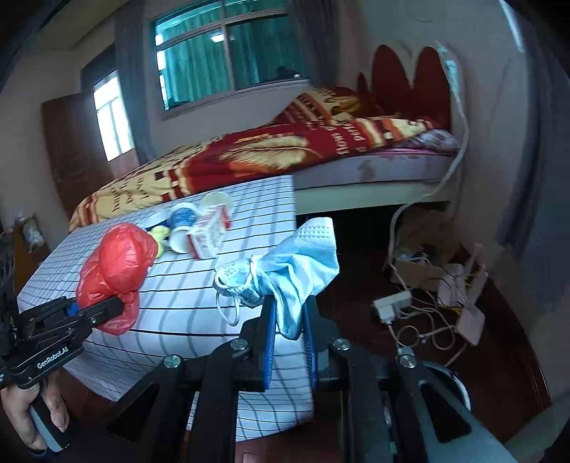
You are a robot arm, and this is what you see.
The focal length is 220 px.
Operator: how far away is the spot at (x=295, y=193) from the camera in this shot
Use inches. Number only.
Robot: 29.0
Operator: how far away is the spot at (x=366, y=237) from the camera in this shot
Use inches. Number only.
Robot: 41.7
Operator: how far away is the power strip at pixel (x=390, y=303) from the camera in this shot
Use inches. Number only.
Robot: 25.4
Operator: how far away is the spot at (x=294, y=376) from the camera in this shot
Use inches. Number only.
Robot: 10.2
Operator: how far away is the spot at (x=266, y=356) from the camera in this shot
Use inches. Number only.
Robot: 3.0
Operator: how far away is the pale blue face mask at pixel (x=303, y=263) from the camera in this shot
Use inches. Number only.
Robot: 4.8
